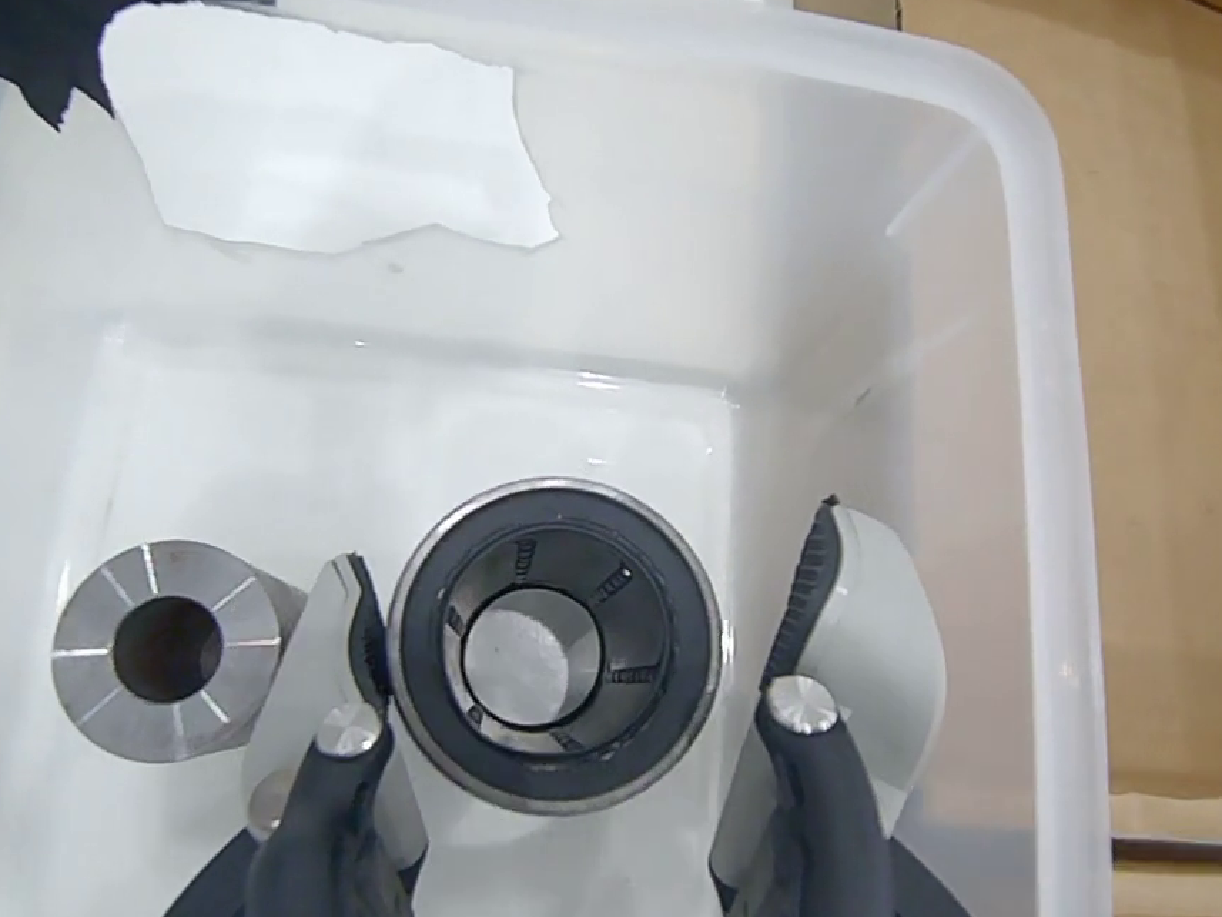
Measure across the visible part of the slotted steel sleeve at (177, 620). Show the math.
Physical size ~ 3.8 cm
Edges: (123, 756), (208, 544)
Apparent size = sqrt((208 - 123)**2 + (756 - 544)**2) = 228 px
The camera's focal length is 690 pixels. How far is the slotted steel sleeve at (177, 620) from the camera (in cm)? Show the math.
Depth = focal length * physical size / apparent size = 690 * 3.8 / 228 = 11.5 cm
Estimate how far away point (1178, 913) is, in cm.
11.1
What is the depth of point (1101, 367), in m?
0.210
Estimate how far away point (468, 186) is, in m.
0.127
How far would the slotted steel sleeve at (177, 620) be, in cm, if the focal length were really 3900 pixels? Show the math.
Depth = focal length * physical size / apparent size = 3900 * 3.8 / 228 = 65.0 cm
